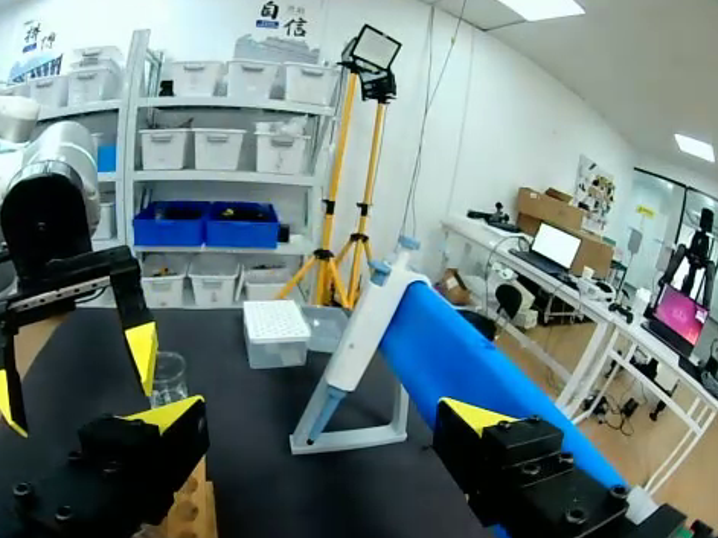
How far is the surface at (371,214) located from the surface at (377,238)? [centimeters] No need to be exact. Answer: Approx. 22 centimeters.
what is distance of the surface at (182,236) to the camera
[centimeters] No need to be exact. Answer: Approx. 157 centimeters.
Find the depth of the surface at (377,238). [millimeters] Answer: Approx. 2638 millimeters.
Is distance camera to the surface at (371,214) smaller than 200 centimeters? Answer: No.
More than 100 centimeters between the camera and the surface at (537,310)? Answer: Yes.
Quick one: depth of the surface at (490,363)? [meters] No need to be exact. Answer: Approx. 0.17 meters.
